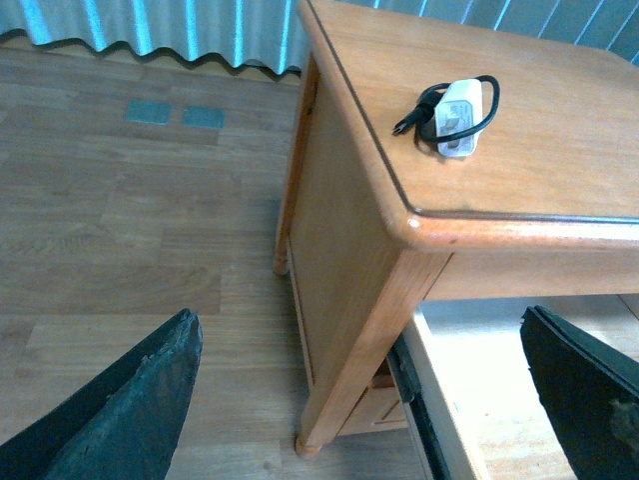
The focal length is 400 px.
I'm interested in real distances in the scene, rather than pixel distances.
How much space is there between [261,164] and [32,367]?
734 millimetres

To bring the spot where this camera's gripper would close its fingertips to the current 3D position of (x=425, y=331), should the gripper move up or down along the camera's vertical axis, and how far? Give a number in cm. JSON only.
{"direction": "down", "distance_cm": 5.4}

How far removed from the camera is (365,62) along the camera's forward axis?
15.04 inches

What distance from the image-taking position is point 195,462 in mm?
573

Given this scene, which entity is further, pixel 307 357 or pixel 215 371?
pixel 215 371

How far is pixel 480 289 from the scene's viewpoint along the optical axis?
30.9 cm

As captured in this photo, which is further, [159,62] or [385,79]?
[159,62]

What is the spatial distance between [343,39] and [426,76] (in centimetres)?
10.2

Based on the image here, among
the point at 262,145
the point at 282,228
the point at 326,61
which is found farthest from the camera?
the point at 262,145

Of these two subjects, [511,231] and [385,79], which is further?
[385,79]

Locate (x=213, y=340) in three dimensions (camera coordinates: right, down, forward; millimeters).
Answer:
(-192, 171, 718)

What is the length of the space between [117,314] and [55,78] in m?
1.009

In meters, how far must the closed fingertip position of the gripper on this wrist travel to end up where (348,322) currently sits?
0.257

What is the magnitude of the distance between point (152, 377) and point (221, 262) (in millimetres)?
801

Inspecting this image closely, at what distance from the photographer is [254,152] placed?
3.891 feet

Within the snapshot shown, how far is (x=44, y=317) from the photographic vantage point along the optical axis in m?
0.690

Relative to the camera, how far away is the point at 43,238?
813 mm

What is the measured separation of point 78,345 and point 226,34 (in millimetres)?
1279

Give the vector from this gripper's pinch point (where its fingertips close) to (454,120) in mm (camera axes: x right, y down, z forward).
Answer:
(77, -99, 155)

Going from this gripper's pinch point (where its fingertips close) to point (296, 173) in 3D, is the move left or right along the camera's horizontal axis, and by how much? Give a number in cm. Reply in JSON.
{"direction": "left", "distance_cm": 4.9}

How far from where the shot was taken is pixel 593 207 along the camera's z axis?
0.880ft

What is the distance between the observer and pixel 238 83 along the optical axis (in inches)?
59.36

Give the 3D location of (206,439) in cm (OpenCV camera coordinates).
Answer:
(-17.1, 29.2, 59.7)

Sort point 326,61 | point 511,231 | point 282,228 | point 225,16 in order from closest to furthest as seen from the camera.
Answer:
point 511,231, point 326,61, point 282,228, point 225,16

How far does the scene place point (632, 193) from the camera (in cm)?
29.6

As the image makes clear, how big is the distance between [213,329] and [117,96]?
37.54 inches

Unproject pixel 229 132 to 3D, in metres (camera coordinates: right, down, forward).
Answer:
(-0.282, -0.354, 1.244)
